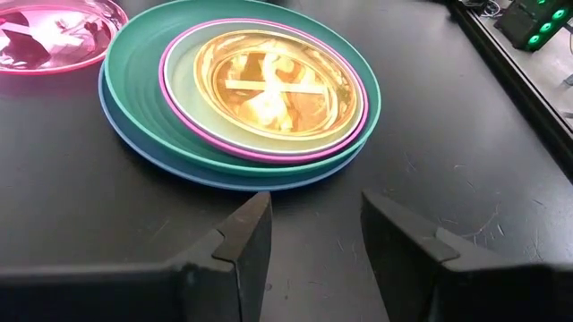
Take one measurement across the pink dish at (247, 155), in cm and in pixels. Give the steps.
True size ≈ 17.9 cm
Opposite edges: (159, 68), (367, 114)
Size in pixels = √((367 - 159)² + (114 - 68)²) = 213 px
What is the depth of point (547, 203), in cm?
29.7
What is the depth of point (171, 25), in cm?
29.1
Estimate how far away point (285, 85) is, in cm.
27.7
